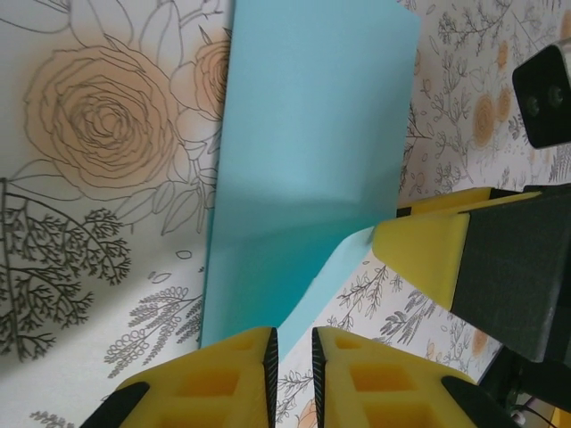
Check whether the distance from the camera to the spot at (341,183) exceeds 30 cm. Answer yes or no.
no
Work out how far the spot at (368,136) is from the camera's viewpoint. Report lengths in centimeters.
16.5
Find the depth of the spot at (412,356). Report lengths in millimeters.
72
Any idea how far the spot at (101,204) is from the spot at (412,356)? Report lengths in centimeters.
8.9
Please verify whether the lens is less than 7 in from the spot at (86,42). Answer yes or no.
yes
